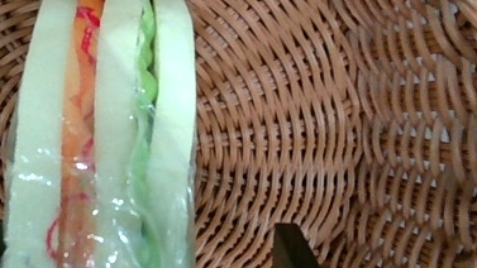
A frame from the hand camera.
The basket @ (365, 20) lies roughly 107 mm from the fingertips.
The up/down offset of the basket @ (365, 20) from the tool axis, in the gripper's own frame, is 70 mm up.
